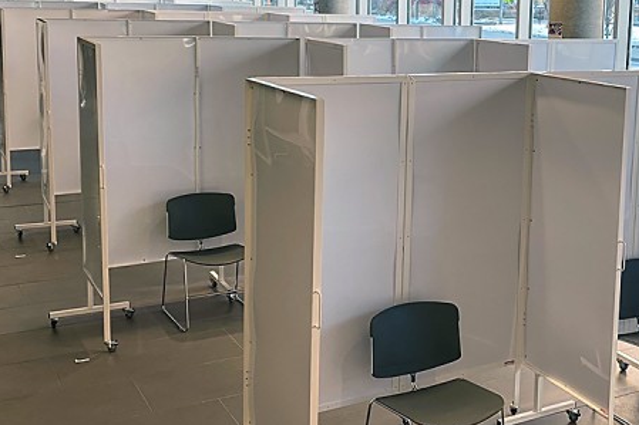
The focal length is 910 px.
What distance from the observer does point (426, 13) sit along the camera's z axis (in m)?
12.9

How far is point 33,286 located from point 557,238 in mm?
4138

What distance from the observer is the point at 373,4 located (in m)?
14.4

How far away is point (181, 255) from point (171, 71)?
1214mm

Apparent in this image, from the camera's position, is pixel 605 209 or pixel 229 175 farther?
pixel 229 175

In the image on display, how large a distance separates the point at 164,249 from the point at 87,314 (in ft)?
2.44

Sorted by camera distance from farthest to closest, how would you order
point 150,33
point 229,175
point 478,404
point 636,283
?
point 150,33 > point 229,175 > point 636,283 > point 478,404

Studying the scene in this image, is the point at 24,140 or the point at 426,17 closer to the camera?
the point at 24,140

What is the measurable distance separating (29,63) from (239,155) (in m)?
3.46

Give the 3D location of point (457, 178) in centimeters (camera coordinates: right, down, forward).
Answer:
(64, -16, 425)

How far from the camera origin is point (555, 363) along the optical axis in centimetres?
441

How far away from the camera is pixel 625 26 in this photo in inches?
358

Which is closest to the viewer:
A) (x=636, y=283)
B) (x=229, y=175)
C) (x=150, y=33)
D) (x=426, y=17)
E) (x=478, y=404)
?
(x=478, y=404)

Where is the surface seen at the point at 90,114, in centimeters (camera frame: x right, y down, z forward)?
(-147, -63, 582)

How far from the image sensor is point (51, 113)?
720 centimetres

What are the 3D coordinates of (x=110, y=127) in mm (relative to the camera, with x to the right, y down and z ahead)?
(-1338, -546, 5812)

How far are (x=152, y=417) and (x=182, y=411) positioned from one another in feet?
0.53

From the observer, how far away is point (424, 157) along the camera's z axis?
4141mm

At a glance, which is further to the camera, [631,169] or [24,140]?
[24,140]

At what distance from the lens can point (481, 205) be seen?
434cm

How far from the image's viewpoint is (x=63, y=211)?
9.02 m

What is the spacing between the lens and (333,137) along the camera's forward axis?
3.89m

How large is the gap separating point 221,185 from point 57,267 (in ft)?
5.94
